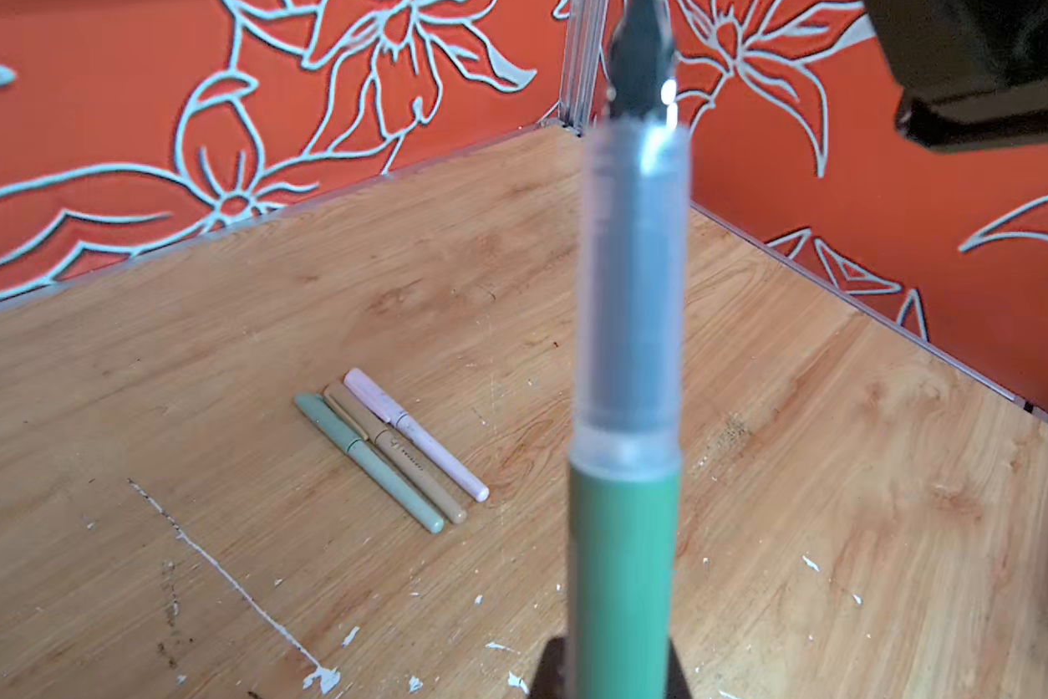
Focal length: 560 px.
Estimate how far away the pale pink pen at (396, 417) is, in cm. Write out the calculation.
Actual span ≈ 13.4 cm
Endpoints: (348, 373), (484, 499)
Span in pixels = sqrt((484 - 348)^2 + (499 - 373)^2) = 185 px
Distance from the camera = focal length * actual span / span in pixels = 560 * 13.4 / 185 = 40.6 cm
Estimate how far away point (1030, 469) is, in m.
0.474
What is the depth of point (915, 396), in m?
0.514
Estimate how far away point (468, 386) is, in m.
0.434
